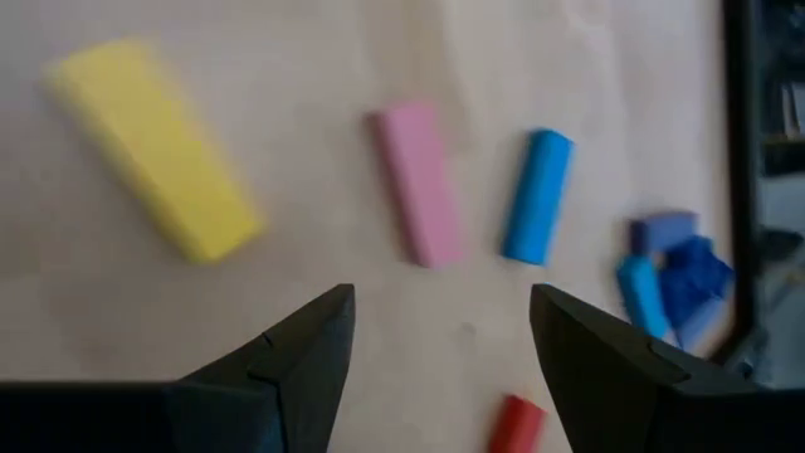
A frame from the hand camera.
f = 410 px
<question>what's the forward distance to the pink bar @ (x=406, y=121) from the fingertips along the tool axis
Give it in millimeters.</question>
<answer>87 millimeters</answer>
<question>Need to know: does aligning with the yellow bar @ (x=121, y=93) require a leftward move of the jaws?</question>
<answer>Yes</answer>
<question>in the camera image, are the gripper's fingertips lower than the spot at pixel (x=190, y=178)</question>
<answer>Yes</answer>
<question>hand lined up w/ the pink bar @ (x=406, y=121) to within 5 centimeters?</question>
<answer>Yes</answer>
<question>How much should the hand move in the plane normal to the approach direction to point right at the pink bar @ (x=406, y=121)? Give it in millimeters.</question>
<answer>9 millimeters to the left, 37 millimeters up</answer>
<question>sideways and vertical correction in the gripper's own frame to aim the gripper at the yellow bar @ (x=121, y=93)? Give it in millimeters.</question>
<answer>96 millimeters to the left, 51 millimeters up</answer>
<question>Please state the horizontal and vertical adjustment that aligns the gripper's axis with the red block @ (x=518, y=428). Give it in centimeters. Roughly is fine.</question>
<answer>6 centimeters to the right, 14 centimeters down</answer>
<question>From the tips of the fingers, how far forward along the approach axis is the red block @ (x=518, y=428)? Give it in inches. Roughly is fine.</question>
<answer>3 inches</answer>
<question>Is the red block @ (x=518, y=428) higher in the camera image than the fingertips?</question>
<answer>No</answer>
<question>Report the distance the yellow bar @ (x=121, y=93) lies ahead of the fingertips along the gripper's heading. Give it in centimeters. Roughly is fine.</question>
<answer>3 centimeters</answer>
